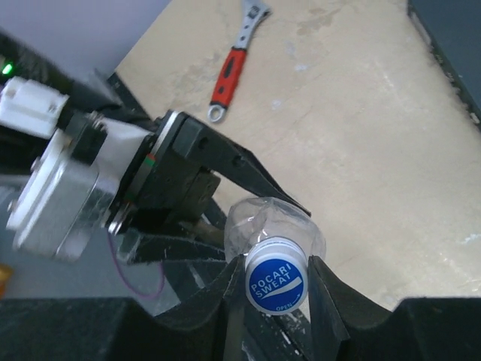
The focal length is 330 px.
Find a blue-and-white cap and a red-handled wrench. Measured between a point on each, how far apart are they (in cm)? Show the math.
Blue-and-white cap: pixel (275, 259), depth ≈ 12.5 cm
Red-handled wrench: pixel (224, 89), depth ≈ 54.7 cm
Gap in the image plane ≈ 21.0 cm
Depth gap = 54.7 − 12.5 = 42.2 cm
Distance = √(gap in the image plane² + depth gap²) = √(21.0² + 42.2²) = 47.1 cm
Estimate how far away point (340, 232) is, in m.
0.459
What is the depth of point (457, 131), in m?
0.424
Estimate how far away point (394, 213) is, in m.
0.437
